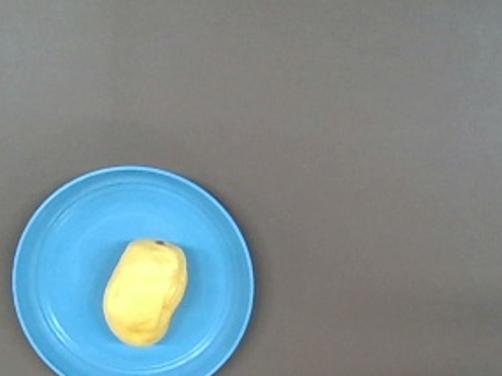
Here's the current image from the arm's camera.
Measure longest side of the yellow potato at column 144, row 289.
about 8.6 centimeters
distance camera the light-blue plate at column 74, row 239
about 56.8 centimeters
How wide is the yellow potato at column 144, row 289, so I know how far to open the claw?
about 5.7 centimeters
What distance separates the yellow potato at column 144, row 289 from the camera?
about 53.5 centimeters
